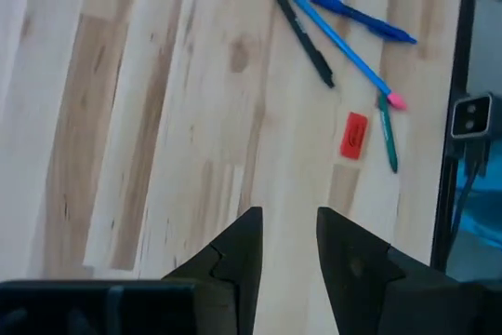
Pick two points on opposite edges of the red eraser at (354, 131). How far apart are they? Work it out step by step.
Physical size: about 4.9 cm
Endpoints: (348, 157), (359, 114)
Size in the image = sqrt((359 - 348)^2 + (157 - 114)^2) = 44 px
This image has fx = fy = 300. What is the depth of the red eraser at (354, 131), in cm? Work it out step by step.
Distance from the camera = focal length * physical size / size in the image = 300 * 4.9 / 44 = 33.4 cm
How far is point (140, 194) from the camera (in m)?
0.28
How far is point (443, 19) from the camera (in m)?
0.35
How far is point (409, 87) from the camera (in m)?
0.34
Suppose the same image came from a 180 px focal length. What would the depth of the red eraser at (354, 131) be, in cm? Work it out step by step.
Distance from the camera = focal length * physical size / size in the image = 180 * 4.9 / 44 = 20.0 cm
